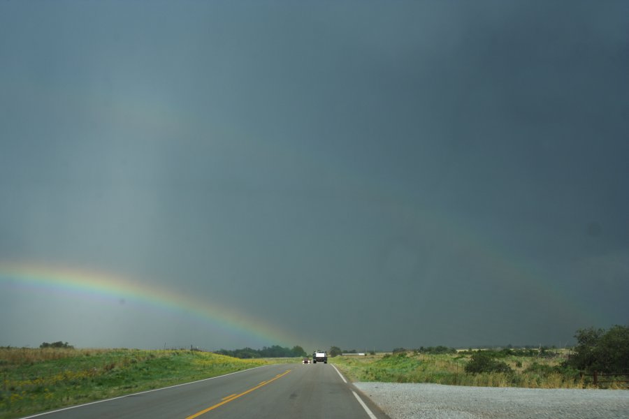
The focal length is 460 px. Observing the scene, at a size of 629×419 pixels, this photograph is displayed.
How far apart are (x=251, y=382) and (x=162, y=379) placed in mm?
8644

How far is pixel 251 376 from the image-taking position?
3528cm

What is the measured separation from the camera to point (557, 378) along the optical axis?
30.5m

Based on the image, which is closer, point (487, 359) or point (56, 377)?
point (56, 377)

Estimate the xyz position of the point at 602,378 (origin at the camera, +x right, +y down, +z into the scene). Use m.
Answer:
(21.13, 12.37, 33.59)

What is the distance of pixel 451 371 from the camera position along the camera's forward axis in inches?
1634

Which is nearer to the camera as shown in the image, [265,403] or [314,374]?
[265,403]

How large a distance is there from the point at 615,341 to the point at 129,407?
38.0 m

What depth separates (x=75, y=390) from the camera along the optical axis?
2319 centimetres

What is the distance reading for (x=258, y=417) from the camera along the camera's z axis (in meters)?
13.2

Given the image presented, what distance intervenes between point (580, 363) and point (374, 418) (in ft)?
112

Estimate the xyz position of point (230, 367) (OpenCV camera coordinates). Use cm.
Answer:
(-949, 1798, 5206)

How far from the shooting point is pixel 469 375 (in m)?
33.5

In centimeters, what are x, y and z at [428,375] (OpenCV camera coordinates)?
(858, 1254, 3462)

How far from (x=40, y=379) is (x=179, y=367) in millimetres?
21227

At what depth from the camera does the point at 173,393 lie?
835 inches

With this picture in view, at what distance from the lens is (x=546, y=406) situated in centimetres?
1653

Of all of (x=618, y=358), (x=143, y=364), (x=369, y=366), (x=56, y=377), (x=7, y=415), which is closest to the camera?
(x=7, y=415)

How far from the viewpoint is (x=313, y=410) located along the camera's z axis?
1512 centimetres

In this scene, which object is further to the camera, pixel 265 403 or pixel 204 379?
pixel 204 379

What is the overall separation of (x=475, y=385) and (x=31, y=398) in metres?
24.7

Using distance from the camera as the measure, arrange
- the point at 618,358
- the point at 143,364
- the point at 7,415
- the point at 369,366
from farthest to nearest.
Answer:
the point at 369,366 → the point at 143,364 → the point at 618,358 → the point at 7,415

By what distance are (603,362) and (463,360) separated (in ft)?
75.6
